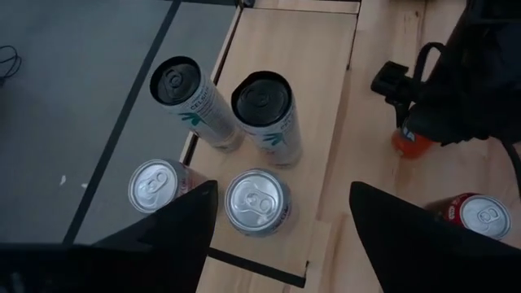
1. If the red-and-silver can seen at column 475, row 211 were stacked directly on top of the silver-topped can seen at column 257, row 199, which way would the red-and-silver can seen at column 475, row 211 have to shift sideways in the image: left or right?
left
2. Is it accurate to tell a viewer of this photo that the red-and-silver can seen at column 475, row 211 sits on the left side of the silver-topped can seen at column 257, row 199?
no
